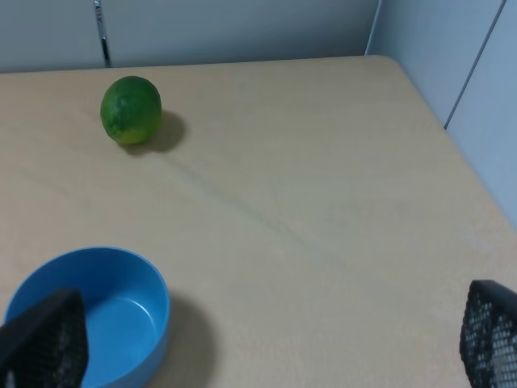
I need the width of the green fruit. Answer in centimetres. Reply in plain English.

Approximately 6.6cm.

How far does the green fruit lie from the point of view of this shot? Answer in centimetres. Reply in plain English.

Looks like 51.2cm.

